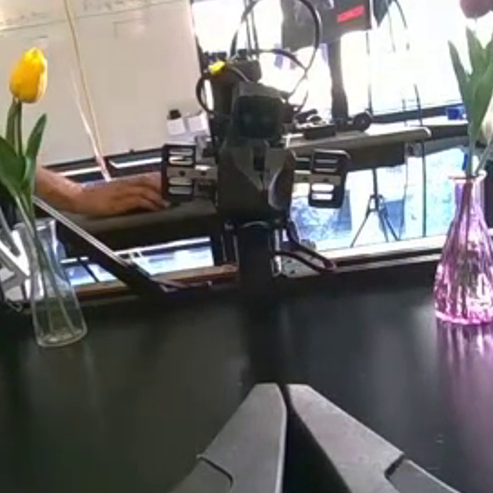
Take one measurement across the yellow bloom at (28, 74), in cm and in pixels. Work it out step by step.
Physical size ~ 4.4 cm
Opposite edges: (28, 51), (28, 102)
Size in pixels = 102 - 51 = 51 px
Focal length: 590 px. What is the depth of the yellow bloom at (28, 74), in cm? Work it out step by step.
Distance = focal length * physical size / size in pixels = 590 * 4.4 / 51 = 50.9 cm
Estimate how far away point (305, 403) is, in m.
0.095
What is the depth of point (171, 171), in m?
0.576
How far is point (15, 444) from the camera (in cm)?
49.1
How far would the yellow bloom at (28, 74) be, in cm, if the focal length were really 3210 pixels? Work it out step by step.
Distance = focal length * physical size / size in pixels = 3210 * 4.4 / 51 = 276.9 cm
